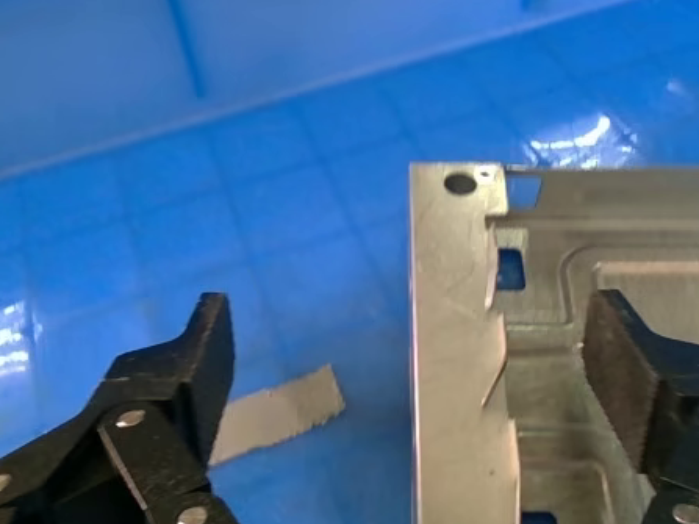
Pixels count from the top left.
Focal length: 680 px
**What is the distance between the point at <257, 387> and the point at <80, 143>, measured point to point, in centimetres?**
About 15.1 cm, straight-line.

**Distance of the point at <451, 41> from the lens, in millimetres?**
I'd estimate 334 mm.

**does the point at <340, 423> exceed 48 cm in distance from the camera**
No

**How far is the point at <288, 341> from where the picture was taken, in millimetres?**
That's 240 mm.

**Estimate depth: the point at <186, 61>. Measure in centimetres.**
29.4 cm or so.

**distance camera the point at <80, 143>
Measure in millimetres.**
Roughly 306 mm from the viewpoint.

